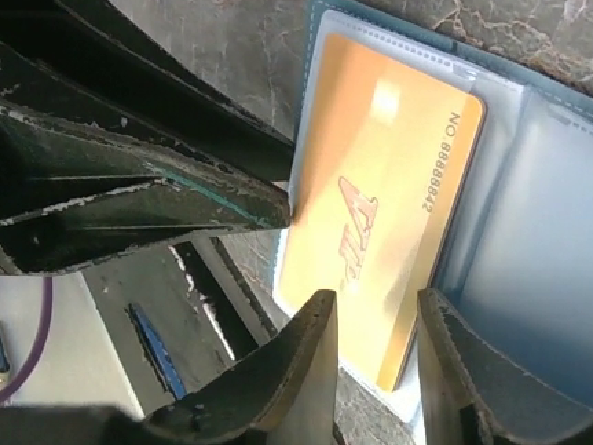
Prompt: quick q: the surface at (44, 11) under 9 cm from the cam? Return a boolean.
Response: false

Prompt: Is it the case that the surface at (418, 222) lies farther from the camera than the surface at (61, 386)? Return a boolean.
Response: false

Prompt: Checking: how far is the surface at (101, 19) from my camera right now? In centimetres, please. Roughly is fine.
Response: 17 cm

